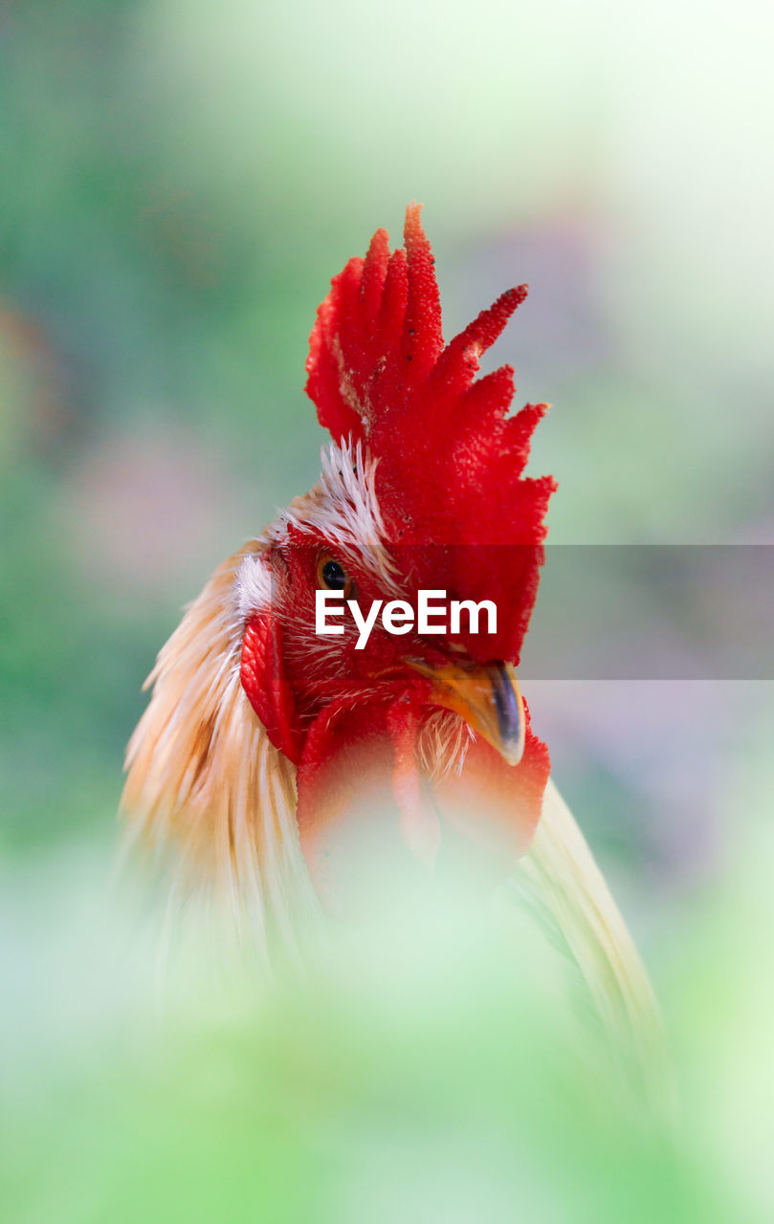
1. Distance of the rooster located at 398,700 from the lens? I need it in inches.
8.0 in.
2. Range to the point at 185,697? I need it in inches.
8.6 in.
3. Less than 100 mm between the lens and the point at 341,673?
Nope.
